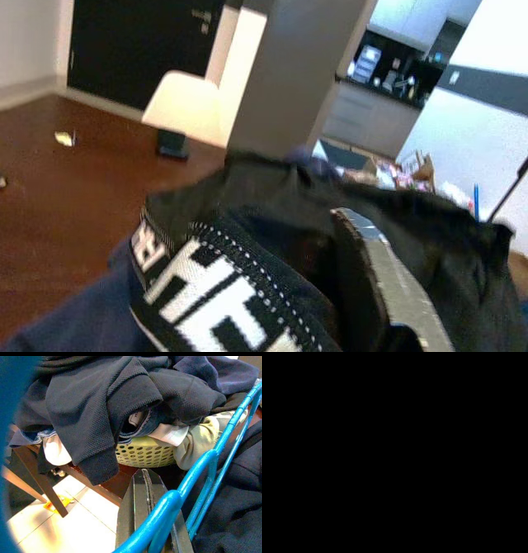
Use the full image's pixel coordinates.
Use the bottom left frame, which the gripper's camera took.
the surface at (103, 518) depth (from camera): 927 millimetres
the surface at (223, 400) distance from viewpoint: 210 millimetres
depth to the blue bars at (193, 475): 77 millimetres
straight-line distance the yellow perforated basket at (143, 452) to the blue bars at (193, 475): 129 millimetres
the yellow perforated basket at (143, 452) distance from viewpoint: 204 millimetres
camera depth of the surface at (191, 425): 173 millimetres
